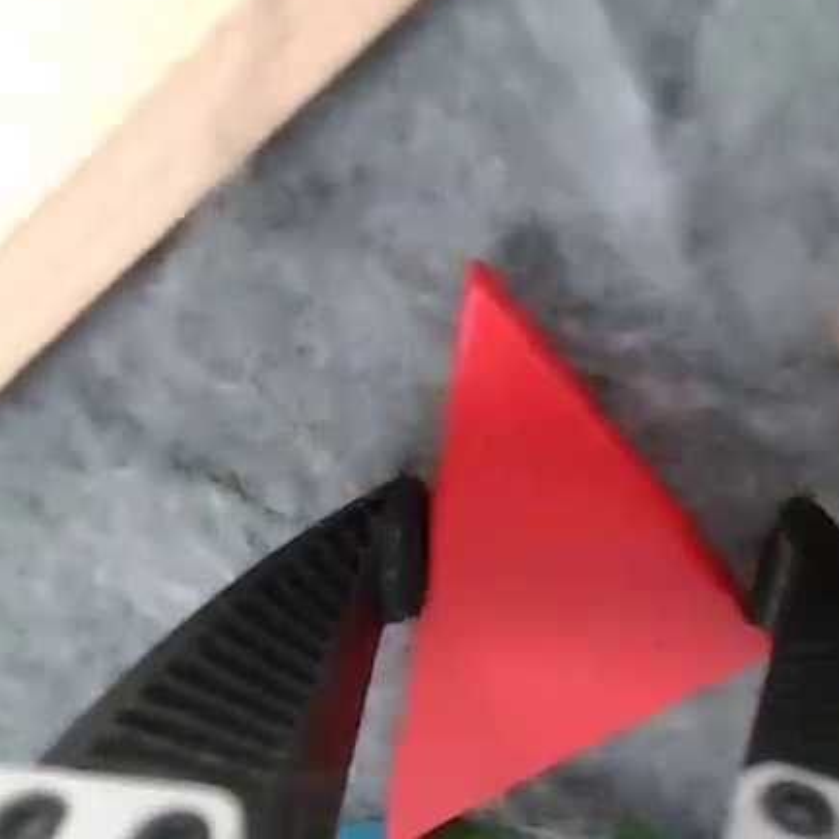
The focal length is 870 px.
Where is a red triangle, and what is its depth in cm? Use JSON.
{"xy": [583, 610], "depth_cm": 11.7}
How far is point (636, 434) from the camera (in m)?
0.109
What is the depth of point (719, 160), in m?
0.092
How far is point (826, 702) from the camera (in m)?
0.084
